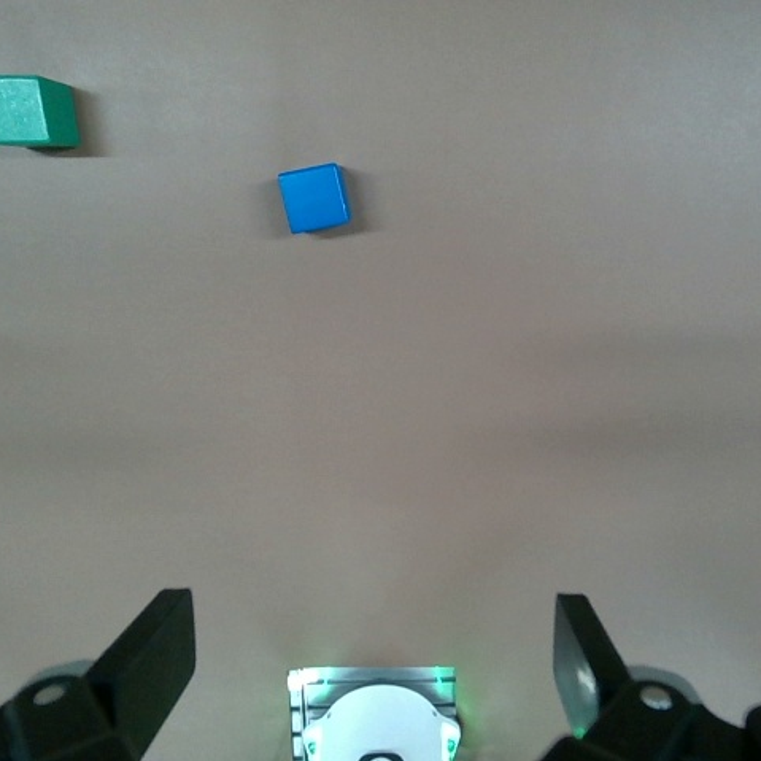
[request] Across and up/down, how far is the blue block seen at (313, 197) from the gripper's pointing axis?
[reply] 7.6 centimeters to the left, then 17.3 centimeters up
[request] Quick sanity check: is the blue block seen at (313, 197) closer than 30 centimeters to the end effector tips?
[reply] nope
